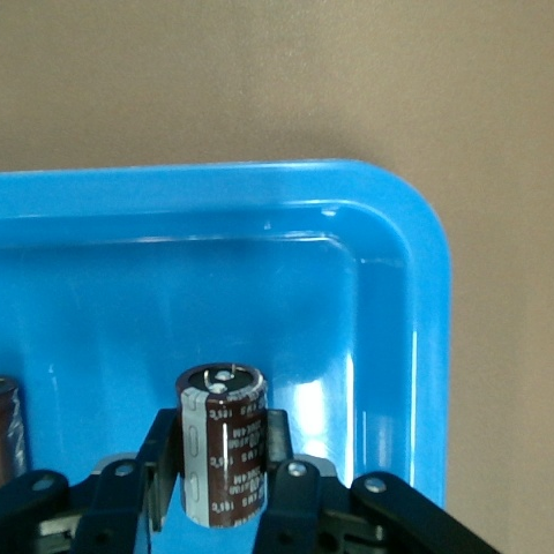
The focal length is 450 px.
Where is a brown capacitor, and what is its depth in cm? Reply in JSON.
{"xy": [221, 443], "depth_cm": 13.6}
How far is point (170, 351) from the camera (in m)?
0.17
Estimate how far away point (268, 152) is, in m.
0.17
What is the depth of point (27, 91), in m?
0.17
